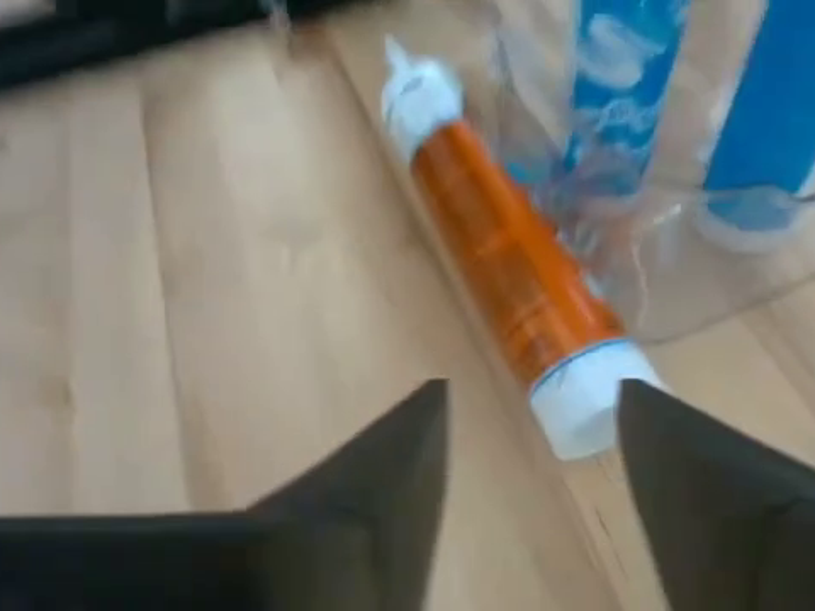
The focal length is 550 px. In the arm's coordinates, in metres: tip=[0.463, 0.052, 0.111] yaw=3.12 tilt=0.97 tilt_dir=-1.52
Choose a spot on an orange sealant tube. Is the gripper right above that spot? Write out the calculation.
Orange sealant tube: pixel (571, 355)
Spot straight below the gripper: (543, 537)
Gap right in the picture ≈ 0.013 m
Gap up in the picture ≈ 0.052 m
Picture right, in the arm's axes = (cos(yaw), sin(yaw)) = (cos(3.12), sin(3.12)) = (-1.000, 0.022)
Picture up, in the arm's axes = (-sin(yaw), cos(yaw)) = (-0.022, -1.000)
Move = gap right × picture right + gap up × picture up = 0.013 × (-1.000, 0.022) + 0.052 × (-0.022, -1.000) = (-0.014, -0.052) m
Target = tip + move = (0.463, 0.052) + (-0.014, -0.052) = (0.449, 0.000) m
Length of the move = √((-0.014)² + (-0.052)²) = 0.054 m
Lined up (within 0.02 m)? 0.054 ≥ 0.02, so no
